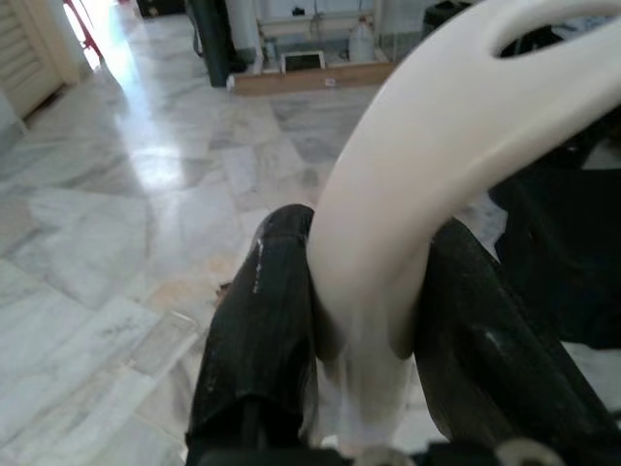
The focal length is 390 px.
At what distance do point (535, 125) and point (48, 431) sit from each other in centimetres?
108.4

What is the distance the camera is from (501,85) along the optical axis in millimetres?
86

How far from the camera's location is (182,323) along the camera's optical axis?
1031 millimetres

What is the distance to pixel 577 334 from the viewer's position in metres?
0.885

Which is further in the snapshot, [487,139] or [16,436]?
[16,436]

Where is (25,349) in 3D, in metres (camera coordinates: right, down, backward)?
(-0.733, 0.316, -1.008)

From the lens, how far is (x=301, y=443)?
3.64 inches

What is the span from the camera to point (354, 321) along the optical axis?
7.0cm

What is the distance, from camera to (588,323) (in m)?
0.857

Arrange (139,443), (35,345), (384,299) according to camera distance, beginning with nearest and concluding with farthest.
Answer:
(384,299) → (139,443) → (35,345)

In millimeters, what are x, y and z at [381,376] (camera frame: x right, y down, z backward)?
(15, 31, -81)

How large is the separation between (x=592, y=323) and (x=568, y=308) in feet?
0.200

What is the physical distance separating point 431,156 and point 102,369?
1067 millimetres

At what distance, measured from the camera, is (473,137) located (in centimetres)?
8.8

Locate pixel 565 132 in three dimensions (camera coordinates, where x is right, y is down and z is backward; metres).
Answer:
(0.055, -0.020, -0.084)

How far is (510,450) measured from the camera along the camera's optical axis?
0.094 m

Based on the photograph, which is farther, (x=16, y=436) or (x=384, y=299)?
(x=16, y=436)

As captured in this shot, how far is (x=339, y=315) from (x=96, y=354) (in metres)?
1.098

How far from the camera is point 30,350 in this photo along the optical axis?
3.285 ft

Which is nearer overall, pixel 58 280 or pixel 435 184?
pixel 435 184

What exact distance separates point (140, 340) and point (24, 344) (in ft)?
1.015

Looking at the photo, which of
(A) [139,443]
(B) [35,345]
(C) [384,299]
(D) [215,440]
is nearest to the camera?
(C) [384,299]
